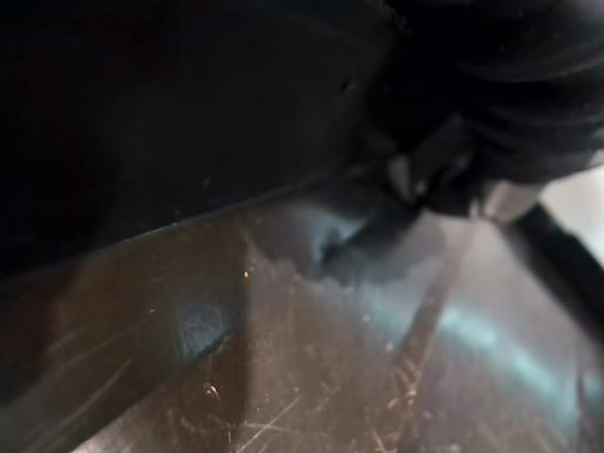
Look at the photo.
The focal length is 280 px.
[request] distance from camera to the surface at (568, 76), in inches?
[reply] 2.1 in
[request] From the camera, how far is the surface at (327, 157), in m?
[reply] 0.084 m
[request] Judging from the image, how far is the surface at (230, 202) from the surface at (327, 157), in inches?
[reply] 1.3 in
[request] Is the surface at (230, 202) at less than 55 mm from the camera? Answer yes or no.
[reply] no
